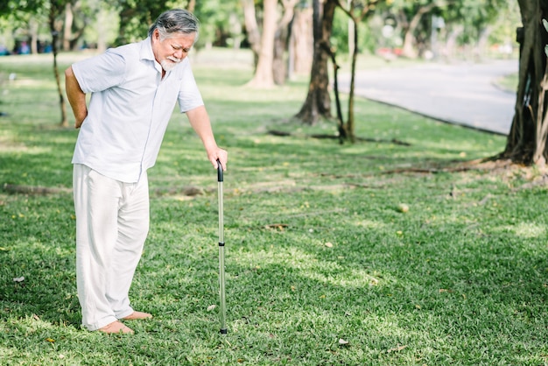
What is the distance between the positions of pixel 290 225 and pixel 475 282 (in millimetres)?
2210

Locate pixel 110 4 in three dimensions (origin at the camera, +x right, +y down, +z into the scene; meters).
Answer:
(-4.34, -4.73, 18.62)

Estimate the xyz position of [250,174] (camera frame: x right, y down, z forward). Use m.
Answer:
(-0.33, -0.12, 10.05)

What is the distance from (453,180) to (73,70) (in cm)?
636

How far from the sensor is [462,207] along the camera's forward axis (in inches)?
309

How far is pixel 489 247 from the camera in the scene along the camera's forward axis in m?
6.38

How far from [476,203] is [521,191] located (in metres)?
0.85

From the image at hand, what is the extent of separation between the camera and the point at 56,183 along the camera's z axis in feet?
29.8

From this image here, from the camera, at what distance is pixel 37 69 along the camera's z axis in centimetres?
3791

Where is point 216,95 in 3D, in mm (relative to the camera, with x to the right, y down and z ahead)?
(-2009, -3082, 24562)

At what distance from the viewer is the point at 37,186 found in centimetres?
884

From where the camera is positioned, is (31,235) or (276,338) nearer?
(276,338)

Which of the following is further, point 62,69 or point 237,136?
point 62,69

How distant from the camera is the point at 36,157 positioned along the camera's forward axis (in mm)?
11094

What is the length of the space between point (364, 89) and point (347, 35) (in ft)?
68.6

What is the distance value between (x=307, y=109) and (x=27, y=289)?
11478 mm

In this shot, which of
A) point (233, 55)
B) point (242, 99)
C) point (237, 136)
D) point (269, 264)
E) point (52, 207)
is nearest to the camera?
point (269, 264)

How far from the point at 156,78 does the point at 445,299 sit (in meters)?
2.61

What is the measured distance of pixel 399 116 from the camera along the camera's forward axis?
1842 cm

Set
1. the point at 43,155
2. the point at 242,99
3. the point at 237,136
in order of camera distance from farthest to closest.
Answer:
the point at 242,99 > the point at 237,136 > the point at 43,155

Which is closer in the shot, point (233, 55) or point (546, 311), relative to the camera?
point (546, 311)

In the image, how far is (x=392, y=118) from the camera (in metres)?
17.7

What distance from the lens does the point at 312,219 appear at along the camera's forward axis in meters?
7.41
